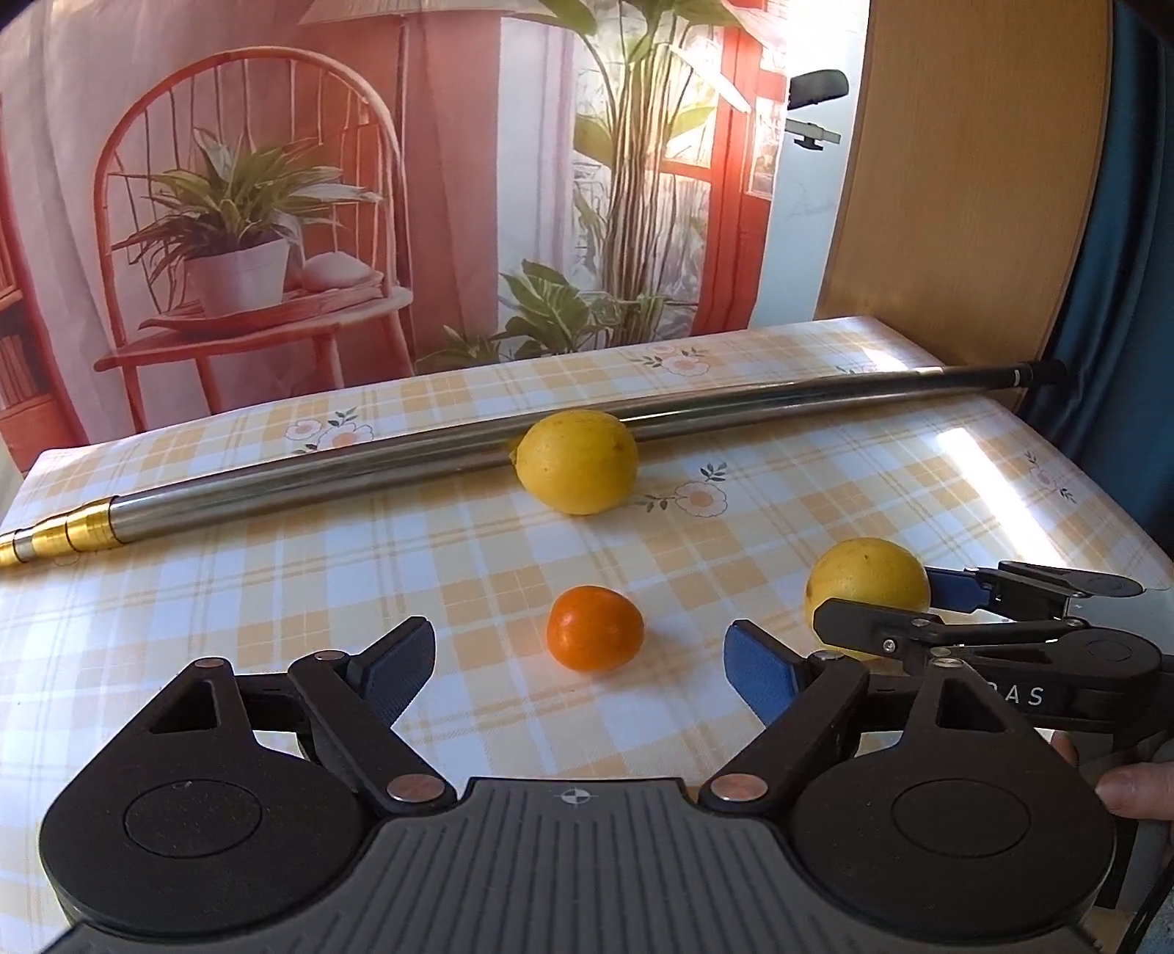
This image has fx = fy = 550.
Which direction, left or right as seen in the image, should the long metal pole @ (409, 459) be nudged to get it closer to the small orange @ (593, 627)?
Right.
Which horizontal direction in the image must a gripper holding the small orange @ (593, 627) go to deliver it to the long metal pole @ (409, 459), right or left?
Left.
